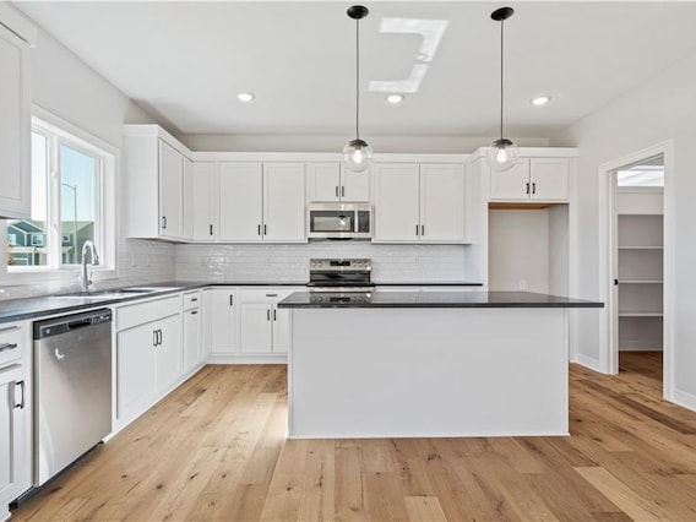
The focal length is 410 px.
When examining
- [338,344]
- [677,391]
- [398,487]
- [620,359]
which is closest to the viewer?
[398,487]

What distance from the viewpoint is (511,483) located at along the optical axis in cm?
209

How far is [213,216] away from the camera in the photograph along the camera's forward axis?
481 centimetres

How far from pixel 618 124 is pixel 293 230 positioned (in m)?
3.47

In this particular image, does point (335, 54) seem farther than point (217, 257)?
No

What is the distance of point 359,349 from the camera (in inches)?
104

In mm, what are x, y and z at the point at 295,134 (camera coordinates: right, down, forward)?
(-642, -1560, 5073)

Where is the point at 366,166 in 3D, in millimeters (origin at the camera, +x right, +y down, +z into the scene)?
(128, -642, 2792)

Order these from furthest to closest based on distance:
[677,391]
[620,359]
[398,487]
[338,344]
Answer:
[620,359] > [677,391] > [338,344] > [398,487]

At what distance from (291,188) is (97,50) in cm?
226

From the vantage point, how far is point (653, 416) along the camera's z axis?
3.00 meters

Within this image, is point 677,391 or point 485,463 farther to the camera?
point 677,391

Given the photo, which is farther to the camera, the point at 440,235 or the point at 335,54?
the point at 440,235

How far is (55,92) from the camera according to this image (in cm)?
290

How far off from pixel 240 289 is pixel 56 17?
2.78 meters

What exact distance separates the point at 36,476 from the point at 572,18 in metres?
3.97

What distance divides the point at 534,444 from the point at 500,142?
1.94 m

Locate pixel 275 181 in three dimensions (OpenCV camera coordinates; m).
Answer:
(-0.85, -0.92, 4.82)

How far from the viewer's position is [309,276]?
5.12 m

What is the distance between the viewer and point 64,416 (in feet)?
6.98

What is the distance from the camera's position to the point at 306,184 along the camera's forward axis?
4.83 meters

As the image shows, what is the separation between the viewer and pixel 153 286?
4014 mm

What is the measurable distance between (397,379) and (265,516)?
114cm
